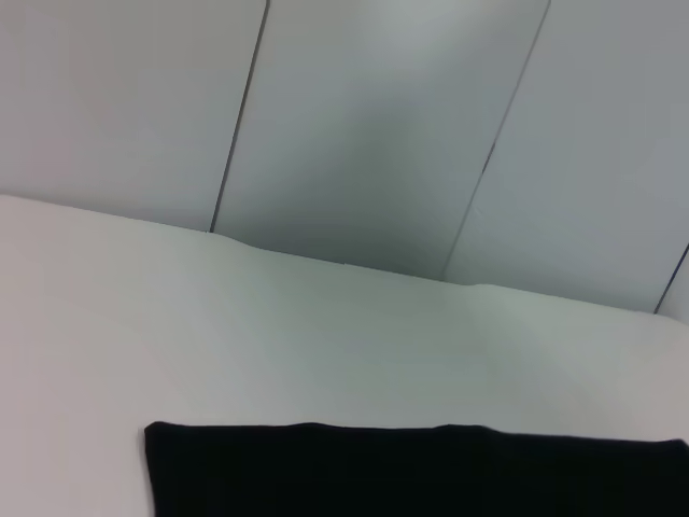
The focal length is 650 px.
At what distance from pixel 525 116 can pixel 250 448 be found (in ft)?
2.164

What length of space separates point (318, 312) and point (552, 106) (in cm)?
48.2

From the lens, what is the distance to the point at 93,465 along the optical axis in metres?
0.389

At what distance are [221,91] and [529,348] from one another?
0.465 meters

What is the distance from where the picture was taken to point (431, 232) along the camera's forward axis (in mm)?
946

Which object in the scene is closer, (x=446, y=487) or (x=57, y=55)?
(x=446, y=487)

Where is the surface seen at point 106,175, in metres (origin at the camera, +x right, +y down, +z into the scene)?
(-0.265, -0.100, 0.757)

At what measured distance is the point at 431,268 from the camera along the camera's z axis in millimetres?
973

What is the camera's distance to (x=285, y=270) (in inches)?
30.01

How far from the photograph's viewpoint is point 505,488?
48.9 cm

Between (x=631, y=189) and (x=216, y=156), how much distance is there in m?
0.627

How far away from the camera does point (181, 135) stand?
76.7 cm

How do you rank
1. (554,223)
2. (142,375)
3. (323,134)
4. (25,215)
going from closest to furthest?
1. (142,375)
2. (25,215)
3. (323,134)
4. (554,223)

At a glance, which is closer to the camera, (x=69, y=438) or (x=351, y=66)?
(x=69, y=438)

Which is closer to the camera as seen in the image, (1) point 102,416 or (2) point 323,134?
(1) point 102,416

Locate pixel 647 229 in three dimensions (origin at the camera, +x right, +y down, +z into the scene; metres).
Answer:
(0.486, -0.051, 1.038)

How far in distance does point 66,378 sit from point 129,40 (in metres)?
0.409

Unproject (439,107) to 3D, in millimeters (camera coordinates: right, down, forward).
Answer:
(135, -205, 870)

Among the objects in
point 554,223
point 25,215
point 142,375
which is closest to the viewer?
point 142,375

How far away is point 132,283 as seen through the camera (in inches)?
24.25

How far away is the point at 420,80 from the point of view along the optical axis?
2.771 ft

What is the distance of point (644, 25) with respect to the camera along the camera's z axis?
0.905 meters

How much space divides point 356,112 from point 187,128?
212 mm
